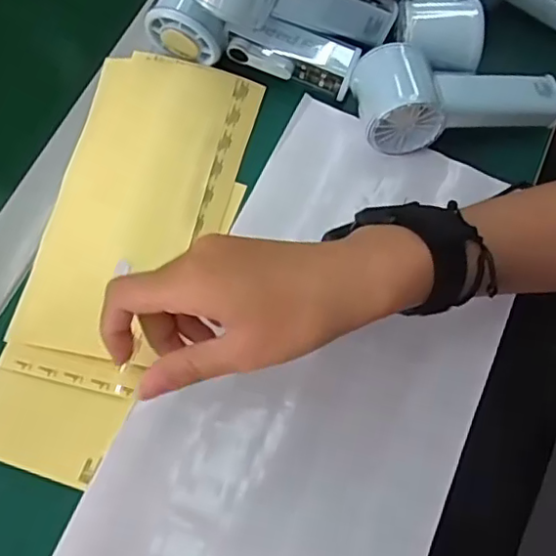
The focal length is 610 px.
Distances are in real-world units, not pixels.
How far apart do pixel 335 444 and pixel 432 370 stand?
75 mm

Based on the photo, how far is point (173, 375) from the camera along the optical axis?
306 mm

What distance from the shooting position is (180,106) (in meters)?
0.445

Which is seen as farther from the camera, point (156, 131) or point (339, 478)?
point (156, 131)

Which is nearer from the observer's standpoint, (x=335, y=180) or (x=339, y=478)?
(x=339, y=478)

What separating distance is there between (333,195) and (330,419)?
15.5 centimetres

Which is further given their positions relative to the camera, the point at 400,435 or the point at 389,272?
the point at 400,435

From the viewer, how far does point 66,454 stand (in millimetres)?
394

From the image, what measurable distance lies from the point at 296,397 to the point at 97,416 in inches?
4.91

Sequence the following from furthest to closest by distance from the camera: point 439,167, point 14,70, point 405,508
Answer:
point 14,70
point 439,167
point 405,508

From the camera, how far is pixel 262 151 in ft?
1.479

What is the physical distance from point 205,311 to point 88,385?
0.149 meters

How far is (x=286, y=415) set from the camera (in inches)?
14.99

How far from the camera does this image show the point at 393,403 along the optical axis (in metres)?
0.380

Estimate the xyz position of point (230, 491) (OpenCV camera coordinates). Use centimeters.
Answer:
(-2.7, 12.5, 37.6)

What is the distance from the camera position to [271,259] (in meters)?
0.305

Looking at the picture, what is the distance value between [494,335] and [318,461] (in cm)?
13.5

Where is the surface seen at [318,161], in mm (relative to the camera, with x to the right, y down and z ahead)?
(30, -85, 436)

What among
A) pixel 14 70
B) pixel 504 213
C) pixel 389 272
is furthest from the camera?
pixel 14 70

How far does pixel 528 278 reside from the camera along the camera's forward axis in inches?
13.57

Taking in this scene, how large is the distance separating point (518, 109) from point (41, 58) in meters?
0.595

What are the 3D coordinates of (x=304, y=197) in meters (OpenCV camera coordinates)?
(0.019, -0.057, 0.430)

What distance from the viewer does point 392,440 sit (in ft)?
1.234
